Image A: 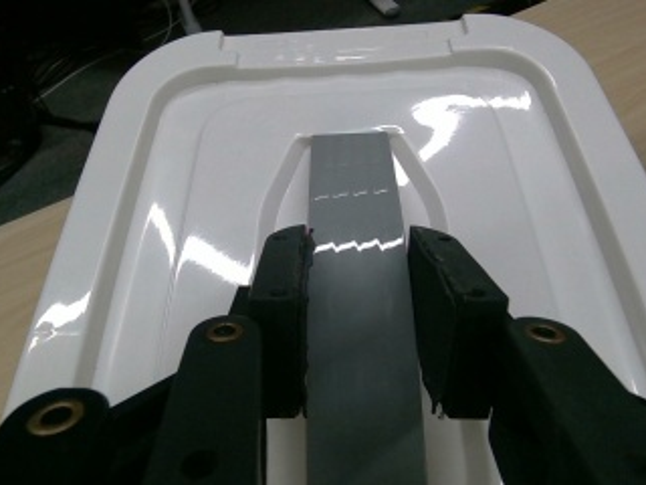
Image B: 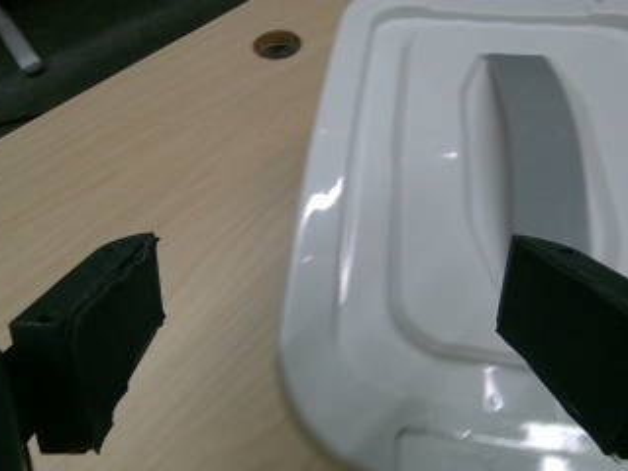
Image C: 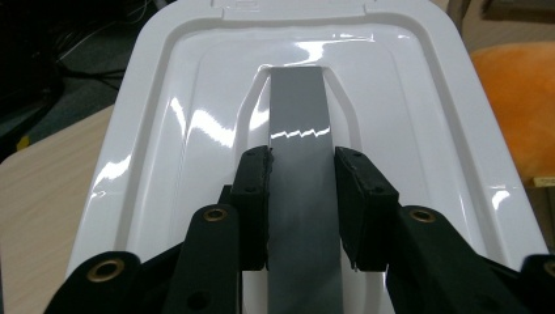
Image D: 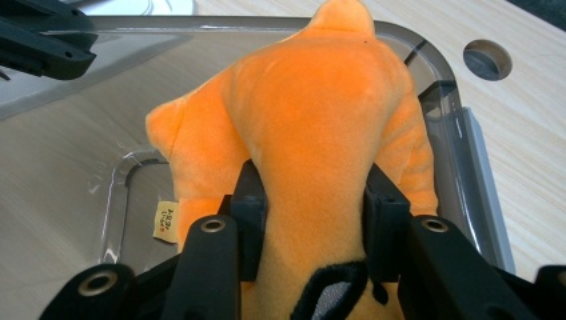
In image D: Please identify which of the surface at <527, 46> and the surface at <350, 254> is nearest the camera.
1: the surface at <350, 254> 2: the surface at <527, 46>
1: the surface at <350, 254>
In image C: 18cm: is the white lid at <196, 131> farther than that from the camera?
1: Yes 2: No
2: No
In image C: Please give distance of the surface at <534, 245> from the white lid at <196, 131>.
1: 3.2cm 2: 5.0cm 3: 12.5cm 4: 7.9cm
3: 12.5cm
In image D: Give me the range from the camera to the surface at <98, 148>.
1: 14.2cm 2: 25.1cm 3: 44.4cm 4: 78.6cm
2: 25.1cm
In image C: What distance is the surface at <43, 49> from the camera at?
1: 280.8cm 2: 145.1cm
2: 145.1cm
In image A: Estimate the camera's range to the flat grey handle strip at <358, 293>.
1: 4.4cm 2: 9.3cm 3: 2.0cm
2: 9.3cm
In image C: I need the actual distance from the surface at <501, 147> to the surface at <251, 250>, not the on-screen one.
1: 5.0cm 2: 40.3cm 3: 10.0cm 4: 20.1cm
3: 10.0cm
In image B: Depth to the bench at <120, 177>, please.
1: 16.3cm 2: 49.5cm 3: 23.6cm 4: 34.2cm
4: 34.2cm
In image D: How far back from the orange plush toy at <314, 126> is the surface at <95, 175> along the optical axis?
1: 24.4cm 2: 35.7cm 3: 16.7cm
3: 16.7cm
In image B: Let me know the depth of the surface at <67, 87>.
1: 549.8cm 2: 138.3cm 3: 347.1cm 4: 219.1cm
2: 138.3cm
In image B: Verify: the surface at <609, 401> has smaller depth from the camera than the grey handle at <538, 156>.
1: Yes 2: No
1: Yes
